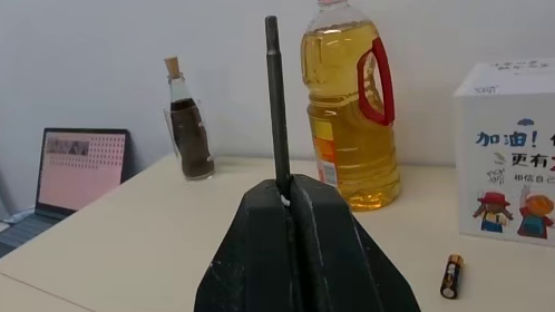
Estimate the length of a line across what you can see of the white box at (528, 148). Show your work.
Physical size ≈ 18.5 cm
Edges: (528, 60), (528, 241)
Size in the image = 241 - 60 = 181 px
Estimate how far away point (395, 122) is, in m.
0.61
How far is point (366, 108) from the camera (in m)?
0.50
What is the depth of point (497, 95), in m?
0.39
